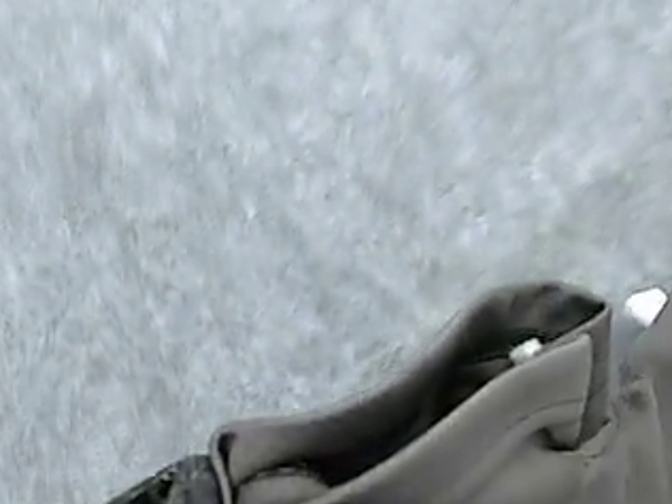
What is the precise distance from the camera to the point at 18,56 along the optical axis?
0.332 meters

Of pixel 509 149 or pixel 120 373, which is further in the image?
pixel 509 149

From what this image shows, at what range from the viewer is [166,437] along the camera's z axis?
1.021 ft

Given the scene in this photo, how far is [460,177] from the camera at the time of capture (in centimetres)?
34.3

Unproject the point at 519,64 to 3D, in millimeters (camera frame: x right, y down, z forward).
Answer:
(64, -65, 355)

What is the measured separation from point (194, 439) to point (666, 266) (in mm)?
172

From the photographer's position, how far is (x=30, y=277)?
1.043 ft

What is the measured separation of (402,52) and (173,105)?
8.3 centimetres

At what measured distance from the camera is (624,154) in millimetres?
352

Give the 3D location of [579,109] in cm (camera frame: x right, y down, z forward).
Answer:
(8.5, -5.0, 35.4)

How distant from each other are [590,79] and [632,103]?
1.7 centimetres

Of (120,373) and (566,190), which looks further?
(566,190)

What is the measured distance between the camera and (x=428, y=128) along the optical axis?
1.134 ft

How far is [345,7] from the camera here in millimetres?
351

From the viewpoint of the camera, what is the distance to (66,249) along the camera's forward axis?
0.322 meters

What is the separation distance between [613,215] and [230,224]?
13.3 cm
